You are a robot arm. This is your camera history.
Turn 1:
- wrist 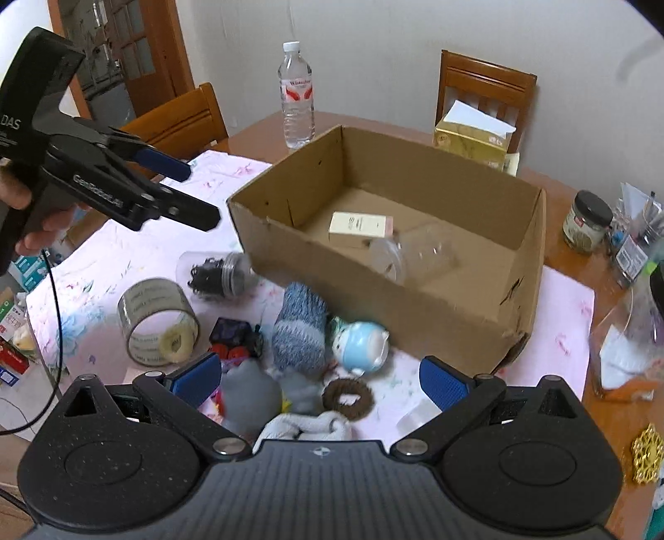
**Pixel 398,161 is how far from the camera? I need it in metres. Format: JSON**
{"result_m": 0.379}

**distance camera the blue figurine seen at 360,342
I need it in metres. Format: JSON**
{"result_m": 0.252}

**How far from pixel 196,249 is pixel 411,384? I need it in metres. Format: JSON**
{"result_m": 0.322}

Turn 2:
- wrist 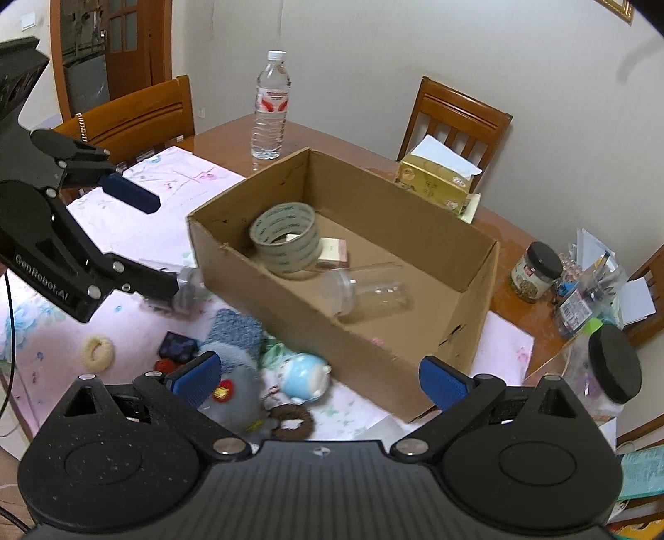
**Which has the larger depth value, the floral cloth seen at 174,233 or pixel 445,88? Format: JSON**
{"result": "pixel 445,88"}

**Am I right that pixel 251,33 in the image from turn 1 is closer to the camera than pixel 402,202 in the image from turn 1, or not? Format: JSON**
{"result": false}

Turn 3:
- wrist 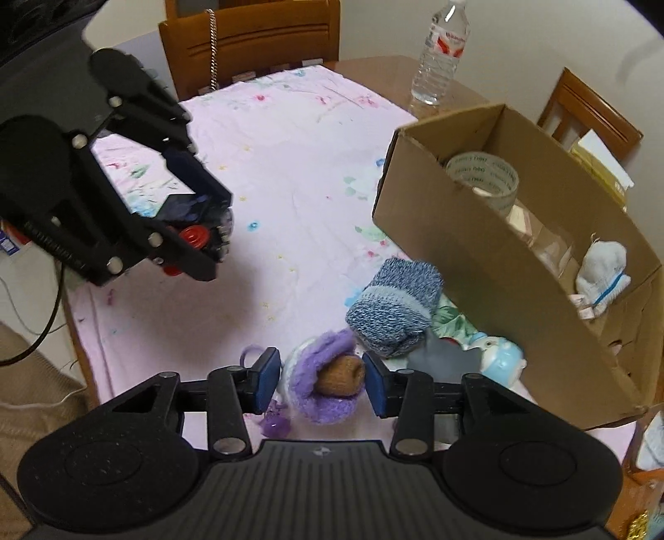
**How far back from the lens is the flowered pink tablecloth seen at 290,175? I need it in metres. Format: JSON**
{"result_m": 0.313}

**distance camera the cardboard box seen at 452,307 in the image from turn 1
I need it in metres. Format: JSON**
{"result_m": 0.196}

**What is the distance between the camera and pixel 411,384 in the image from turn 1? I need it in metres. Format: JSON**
{"result_m": 0.265}

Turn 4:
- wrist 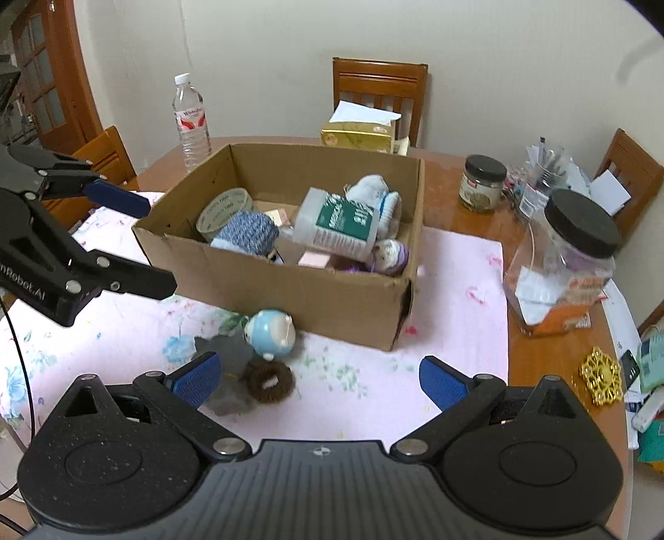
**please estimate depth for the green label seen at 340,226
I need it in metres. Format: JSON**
{"result_m": 0.305}

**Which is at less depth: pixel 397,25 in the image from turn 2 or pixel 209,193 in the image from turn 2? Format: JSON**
{"result": "pixel 209,193 in the image from turn 2"}

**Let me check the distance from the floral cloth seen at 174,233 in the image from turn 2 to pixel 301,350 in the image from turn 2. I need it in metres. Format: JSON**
{"result_m": 0.256}

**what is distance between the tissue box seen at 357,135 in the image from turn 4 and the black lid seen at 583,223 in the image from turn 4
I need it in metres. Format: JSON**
{"result_m": 0.405}

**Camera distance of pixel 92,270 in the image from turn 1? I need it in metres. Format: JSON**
{"result_m": 0.398}

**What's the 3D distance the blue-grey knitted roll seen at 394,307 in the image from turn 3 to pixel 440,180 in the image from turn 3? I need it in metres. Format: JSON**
{"result_m": 0.093}

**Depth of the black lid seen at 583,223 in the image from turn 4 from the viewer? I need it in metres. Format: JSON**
{"result_m": 0.202}

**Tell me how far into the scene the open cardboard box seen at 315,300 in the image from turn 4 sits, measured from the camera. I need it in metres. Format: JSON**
{"result_m": 0.260}

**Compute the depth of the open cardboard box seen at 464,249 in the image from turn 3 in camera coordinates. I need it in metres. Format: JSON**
{"result_m": 0.207}

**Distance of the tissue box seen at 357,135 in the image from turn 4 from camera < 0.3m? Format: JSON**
{"result": false}

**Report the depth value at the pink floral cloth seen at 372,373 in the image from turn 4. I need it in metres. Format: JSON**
{"result_m": 0.278}

